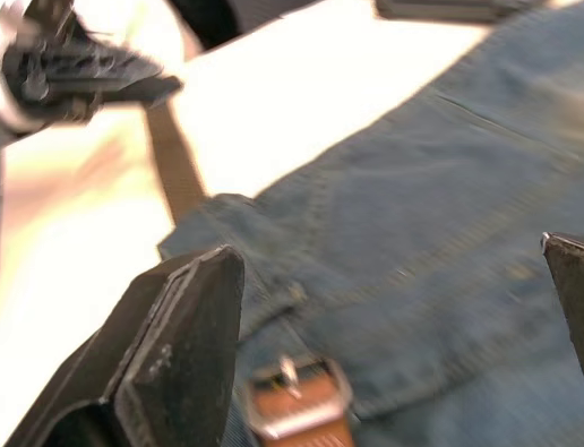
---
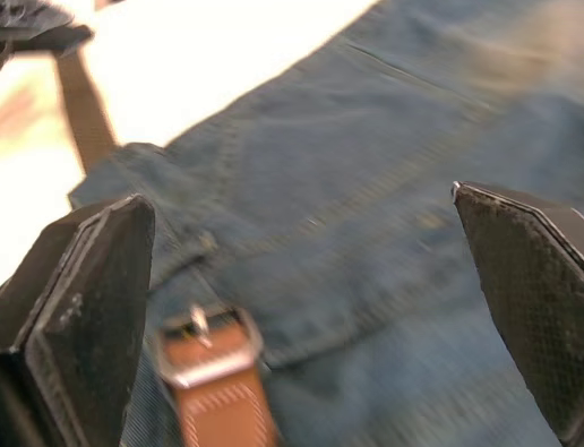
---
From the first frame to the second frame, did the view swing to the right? yes
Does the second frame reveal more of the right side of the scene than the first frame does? yes
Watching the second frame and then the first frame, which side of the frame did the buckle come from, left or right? left
